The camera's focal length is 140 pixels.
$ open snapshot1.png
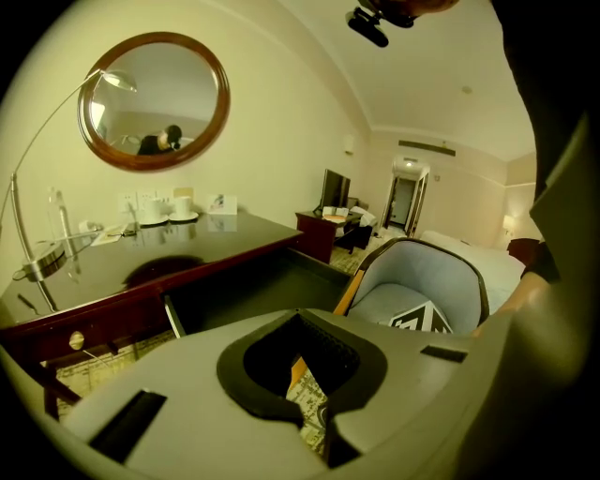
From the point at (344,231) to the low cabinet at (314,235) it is 15 inches.
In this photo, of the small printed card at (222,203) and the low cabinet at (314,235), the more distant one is the low cabinet.
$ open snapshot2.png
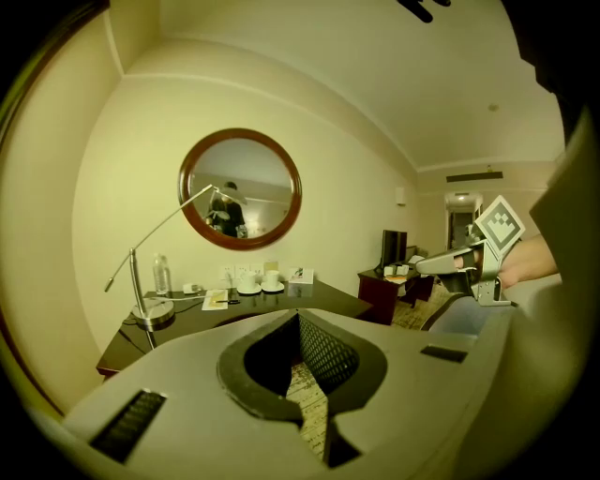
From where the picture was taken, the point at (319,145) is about 45 inches away.
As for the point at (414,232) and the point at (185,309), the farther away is the point at (414,232).
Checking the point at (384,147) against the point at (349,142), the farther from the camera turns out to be the point at (384,147).
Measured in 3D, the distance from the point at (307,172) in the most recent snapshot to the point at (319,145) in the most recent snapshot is 13 inches.
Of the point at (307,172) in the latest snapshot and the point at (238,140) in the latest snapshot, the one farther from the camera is the point at (307,172) in the latest snapshot.
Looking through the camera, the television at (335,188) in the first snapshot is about 64 inches away.
